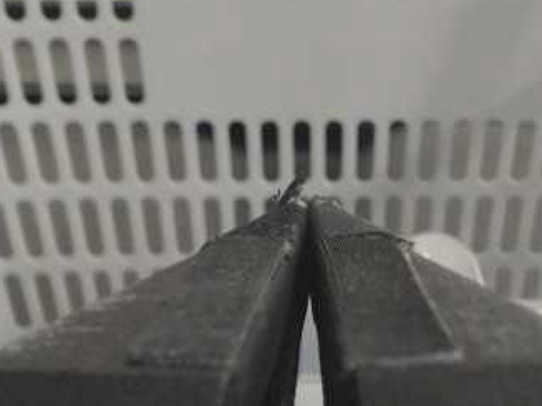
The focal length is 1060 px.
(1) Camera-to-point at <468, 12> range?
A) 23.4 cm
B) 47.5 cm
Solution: B)
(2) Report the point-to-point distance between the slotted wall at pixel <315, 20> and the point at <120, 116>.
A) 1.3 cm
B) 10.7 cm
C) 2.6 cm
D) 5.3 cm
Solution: B)
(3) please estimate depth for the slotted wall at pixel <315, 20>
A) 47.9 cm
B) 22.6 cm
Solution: A)
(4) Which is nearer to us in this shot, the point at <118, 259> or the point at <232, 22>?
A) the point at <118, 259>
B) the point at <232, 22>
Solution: B)
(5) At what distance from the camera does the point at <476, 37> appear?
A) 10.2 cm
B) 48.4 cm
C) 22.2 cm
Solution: B)
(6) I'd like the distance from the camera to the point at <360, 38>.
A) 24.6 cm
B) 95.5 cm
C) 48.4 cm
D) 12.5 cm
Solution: C)
